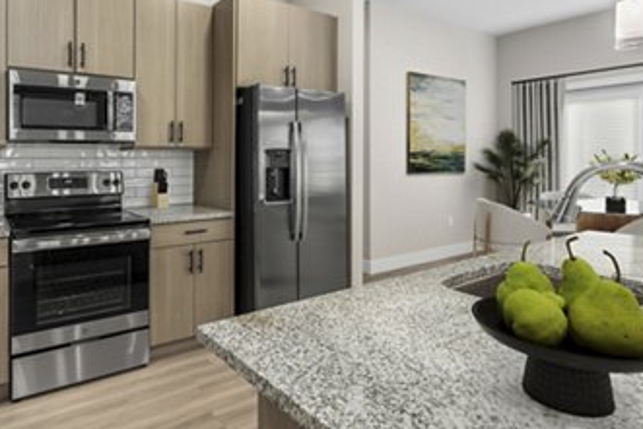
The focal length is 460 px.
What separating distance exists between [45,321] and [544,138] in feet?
20.1

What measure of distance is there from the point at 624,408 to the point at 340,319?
53cm

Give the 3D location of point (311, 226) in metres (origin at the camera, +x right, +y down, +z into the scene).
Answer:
(-0.11, 0.08, 3.37)

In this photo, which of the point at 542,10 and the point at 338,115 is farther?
the point at 542,10

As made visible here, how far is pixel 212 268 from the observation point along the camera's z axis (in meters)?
3.02

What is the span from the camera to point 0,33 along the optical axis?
88.4 inches

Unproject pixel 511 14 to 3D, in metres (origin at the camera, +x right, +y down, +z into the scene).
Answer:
(2.10, -2.33, 5.84)

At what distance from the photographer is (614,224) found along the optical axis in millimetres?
4210

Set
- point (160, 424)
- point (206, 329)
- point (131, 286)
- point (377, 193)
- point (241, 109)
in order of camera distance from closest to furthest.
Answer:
1. point (206, 329)
2. point (160, 424)
3. point (131, 286)
4. point (241, 109)
5. point (377, 193)

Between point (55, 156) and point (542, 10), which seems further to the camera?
point (542, 10)

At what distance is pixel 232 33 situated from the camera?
3090mm

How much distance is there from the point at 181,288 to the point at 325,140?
4.82 ft

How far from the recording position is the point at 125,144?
9.41 feet

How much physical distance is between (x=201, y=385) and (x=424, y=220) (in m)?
3.98

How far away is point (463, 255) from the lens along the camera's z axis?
6446 mm

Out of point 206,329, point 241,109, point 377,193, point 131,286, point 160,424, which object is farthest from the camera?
point 377,193

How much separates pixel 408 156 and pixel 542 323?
5.05 m

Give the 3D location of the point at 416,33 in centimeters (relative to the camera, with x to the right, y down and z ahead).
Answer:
(104, -213, 568)

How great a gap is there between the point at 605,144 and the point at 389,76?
2800 millimetres

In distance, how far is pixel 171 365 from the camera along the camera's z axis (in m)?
2.76

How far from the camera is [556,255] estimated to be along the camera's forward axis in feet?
6.82

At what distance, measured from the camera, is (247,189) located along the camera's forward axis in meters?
3.09

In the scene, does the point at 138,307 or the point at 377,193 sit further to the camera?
the point at 377,193
